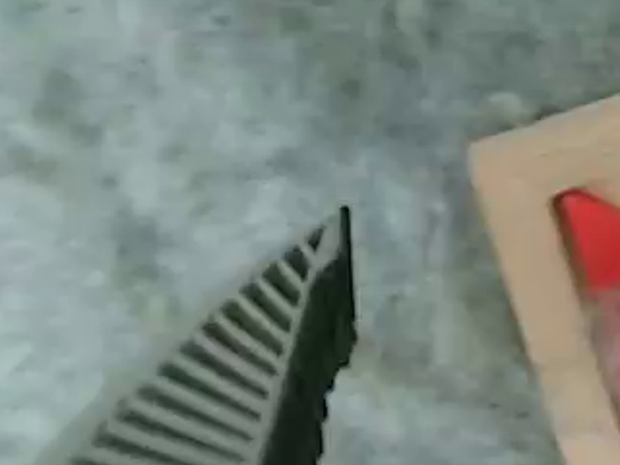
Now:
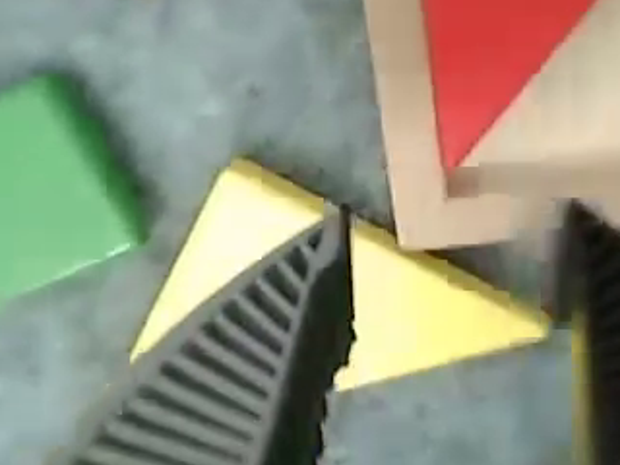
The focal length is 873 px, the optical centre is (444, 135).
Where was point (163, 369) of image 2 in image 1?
on the gripper
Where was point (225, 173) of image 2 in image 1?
out of view
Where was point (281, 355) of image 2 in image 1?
on the gripper
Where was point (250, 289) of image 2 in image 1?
on the gripper
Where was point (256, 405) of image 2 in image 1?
on the gripper
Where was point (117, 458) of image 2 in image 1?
on the gripper
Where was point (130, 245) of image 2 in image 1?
out of view
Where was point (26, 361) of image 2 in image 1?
out of view
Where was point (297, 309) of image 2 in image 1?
on the gripper
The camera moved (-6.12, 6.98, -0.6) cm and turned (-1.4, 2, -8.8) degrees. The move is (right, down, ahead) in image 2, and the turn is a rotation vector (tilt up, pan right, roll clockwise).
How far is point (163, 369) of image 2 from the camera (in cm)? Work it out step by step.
Match in image 1: it moves with the camera, so can't triangulate
Depth ≈ 9.4 cm
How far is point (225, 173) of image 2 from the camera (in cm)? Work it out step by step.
Match in image 1: out of view, so can't triangulate
Depth ≈ 15.9 cm
